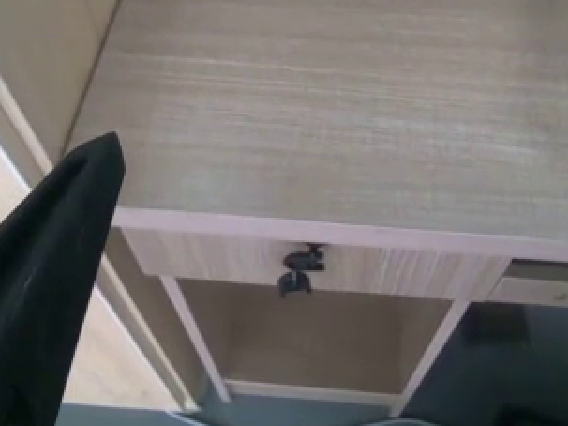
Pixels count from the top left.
1. Would point [377, 70] be more than 100cm from the camera in this shot? True or false?
False
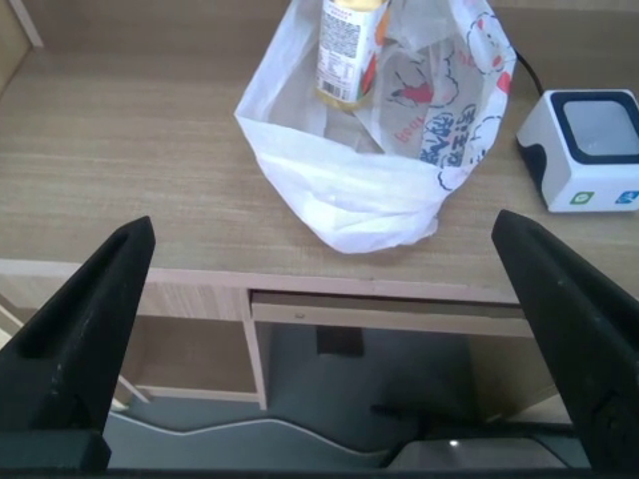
2. Would point [23, 232] be more than 19cm from the camera in this shot? True or false?
True
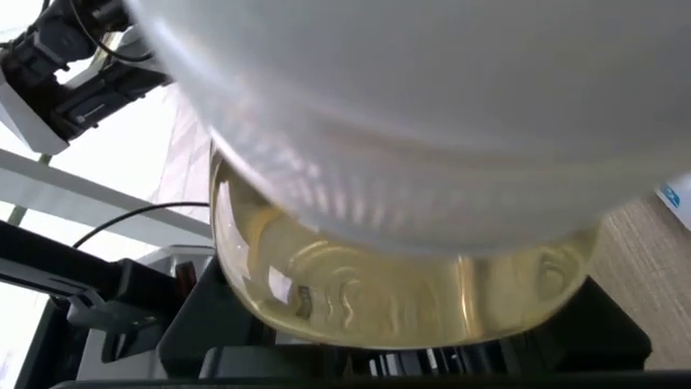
3. Would point [608, 278] be more than 12cm from the camera in this shot? True or false?
True
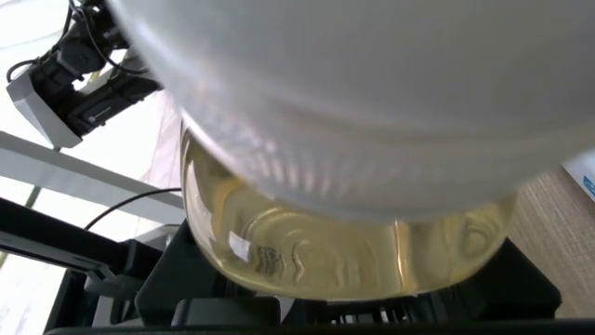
4. Would point [106, 58] be more than 100cm from the camera in this shot? True or false?
False
